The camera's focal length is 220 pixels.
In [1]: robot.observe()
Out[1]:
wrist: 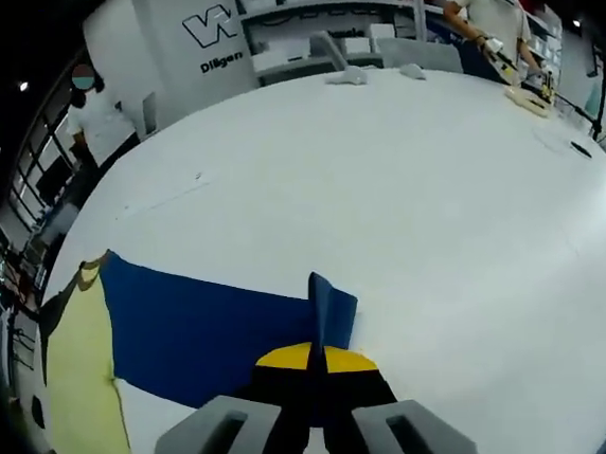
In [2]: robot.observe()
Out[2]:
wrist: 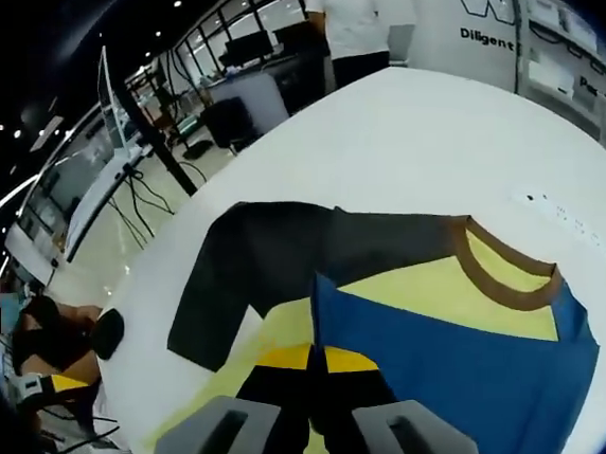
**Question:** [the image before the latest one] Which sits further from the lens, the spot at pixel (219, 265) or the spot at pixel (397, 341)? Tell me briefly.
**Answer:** the spot at pixel (219, 265)

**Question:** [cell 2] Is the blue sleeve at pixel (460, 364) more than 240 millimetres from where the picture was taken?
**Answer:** no

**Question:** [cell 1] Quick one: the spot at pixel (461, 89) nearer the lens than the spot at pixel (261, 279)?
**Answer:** no

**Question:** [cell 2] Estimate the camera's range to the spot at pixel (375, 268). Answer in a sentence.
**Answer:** The spot at pixel (375, 268) sits about 187 millimetres away.

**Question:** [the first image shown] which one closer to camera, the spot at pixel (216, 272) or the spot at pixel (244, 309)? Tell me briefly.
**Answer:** Looks like the spot at pixel (244, 309).

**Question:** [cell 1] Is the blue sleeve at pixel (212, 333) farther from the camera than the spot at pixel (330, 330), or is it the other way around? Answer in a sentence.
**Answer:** My answer is the blue sleeve at pixel (212, 333).

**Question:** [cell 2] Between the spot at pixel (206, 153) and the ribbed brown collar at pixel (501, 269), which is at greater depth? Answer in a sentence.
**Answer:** My answer is the spot at pixel (206, 153).

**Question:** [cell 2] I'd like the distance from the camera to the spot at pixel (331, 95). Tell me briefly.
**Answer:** About 515 millimetres from the camera.

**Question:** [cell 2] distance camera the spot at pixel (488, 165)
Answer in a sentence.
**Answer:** The spot at pixel (488, 165) sits about 223 millimetres away.

